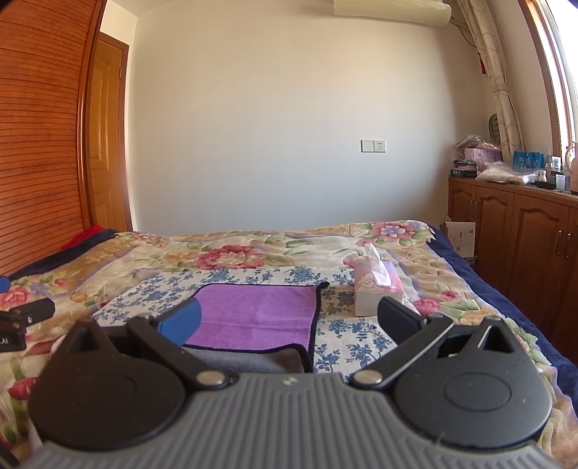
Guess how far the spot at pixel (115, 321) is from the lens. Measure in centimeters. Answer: About 44.3 cm.
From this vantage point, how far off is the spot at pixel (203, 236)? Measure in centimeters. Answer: It's roughly 114.5 cm from the lens.
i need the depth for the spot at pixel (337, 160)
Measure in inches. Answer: Its depth is about 68.8 in.
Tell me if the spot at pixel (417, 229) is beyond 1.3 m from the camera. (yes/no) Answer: No
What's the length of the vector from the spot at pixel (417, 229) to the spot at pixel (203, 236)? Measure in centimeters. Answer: Somewhere around 91.2 cm.
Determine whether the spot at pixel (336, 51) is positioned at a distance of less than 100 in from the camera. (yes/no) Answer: Yes
